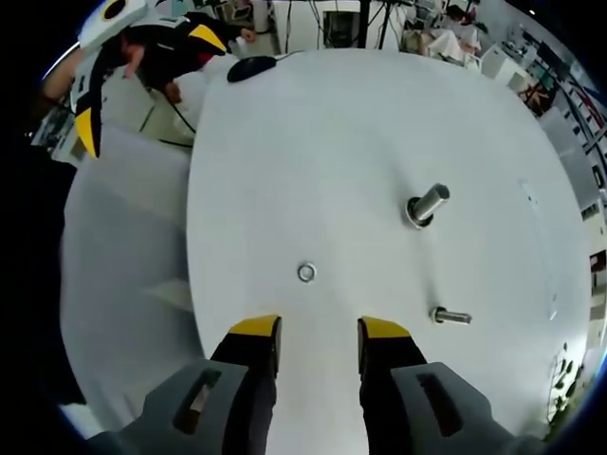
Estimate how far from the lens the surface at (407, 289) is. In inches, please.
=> 7.3
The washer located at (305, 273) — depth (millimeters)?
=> 196
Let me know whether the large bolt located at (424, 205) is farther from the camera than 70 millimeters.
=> Yes
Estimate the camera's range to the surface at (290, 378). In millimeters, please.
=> 165
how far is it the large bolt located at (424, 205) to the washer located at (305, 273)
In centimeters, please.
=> 13.4
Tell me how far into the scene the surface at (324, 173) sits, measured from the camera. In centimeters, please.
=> 22.7
